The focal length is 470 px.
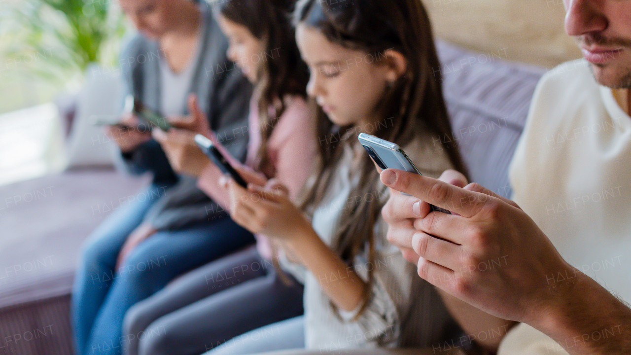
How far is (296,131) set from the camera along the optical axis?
101 centimetres

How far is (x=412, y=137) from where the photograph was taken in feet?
2.33

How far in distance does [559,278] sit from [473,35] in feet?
2.39

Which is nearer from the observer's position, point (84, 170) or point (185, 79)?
point (185, 79)

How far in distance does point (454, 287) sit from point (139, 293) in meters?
0.95

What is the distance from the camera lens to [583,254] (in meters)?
0.55

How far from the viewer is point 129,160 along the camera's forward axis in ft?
4.66

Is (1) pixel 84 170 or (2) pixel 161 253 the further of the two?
(1) pixel 84 170

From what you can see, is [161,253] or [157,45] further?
[157,45]

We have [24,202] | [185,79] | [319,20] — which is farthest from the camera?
[24,202]

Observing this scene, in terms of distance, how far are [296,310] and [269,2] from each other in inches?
25.9

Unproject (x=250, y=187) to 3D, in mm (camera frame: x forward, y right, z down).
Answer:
(787, -109, 17)

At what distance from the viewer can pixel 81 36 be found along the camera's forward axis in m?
2.54

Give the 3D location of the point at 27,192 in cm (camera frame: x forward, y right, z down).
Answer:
(177, -108, 5)

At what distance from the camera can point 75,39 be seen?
2574 mm

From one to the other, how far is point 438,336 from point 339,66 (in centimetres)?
43

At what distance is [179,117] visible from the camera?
122 cm

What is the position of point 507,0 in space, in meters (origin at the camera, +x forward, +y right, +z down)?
(0.84, 0.34, -0.32)

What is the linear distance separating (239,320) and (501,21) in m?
0.78

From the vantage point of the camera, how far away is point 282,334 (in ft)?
2.86

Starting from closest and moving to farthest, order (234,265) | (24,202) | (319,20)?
(319,20), (234,265), (24,202)

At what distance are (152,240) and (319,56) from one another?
2.44ft

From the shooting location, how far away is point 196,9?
4.52 ft
